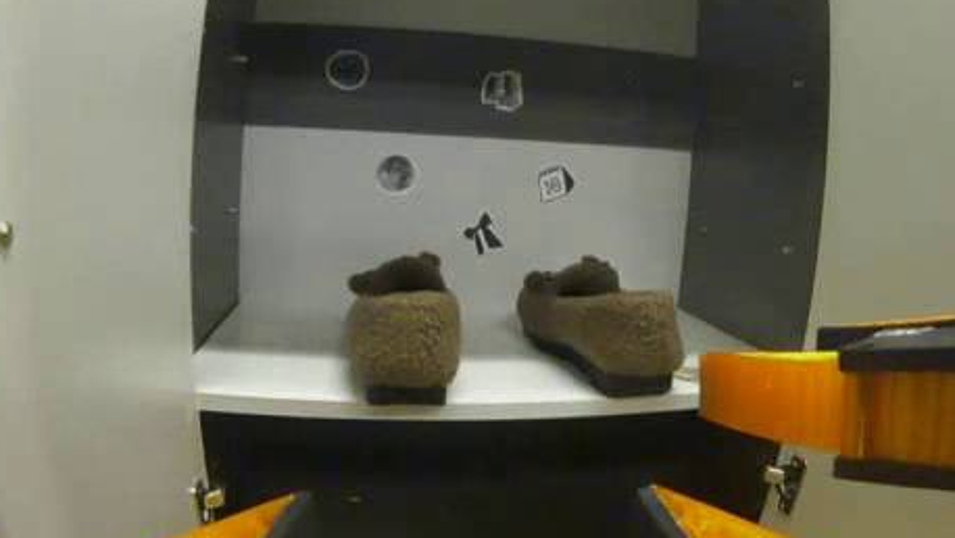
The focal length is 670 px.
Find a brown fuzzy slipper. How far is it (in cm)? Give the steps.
Location: (399, 336)
Edges: (345, 328), (461, 328)
Size in pixels = 461 - 345 = 116 px
Actual size: about 8.0 cm
Depth = focal length * actual size / size in pixels = 670 * 8.0 / 116 = 46.2 cm
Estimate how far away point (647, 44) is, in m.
0.72
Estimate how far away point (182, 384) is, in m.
0.38
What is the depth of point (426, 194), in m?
0.69
